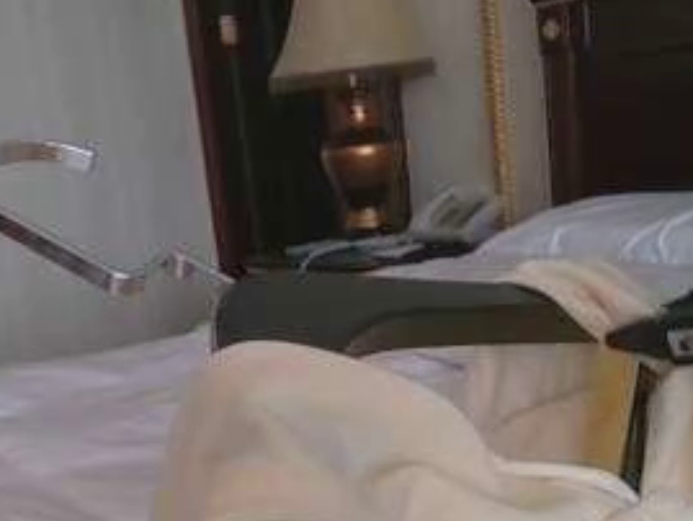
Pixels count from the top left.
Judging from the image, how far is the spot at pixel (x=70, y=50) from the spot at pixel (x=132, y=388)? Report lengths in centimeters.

The distance is about 253.5 cm.

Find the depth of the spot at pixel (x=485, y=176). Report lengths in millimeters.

Close to 2773 mm.

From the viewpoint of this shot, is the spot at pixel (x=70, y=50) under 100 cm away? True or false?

false

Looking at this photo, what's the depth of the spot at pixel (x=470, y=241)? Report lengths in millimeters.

It's 2429 mm away.

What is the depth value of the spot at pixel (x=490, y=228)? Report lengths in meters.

It's 2.509 m away.

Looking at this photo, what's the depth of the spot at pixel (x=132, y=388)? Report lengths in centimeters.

The camera is 138.7 cm from the spot at pixel (x=132, y=388).

